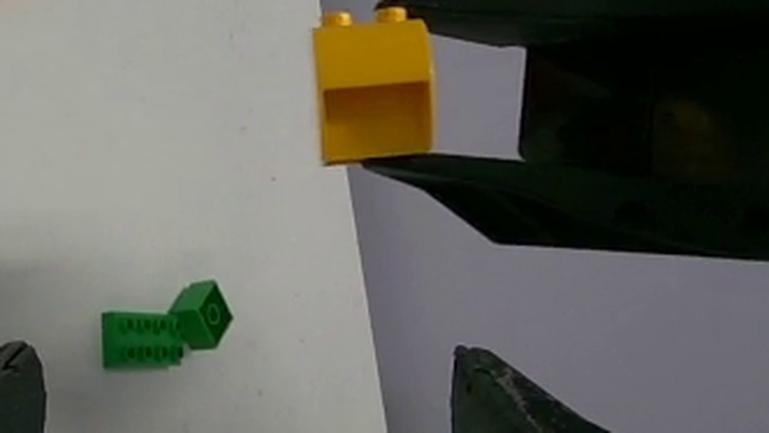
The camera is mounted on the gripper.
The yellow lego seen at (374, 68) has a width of 1.3 inches.
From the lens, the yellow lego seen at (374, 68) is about 10.0 inches away.
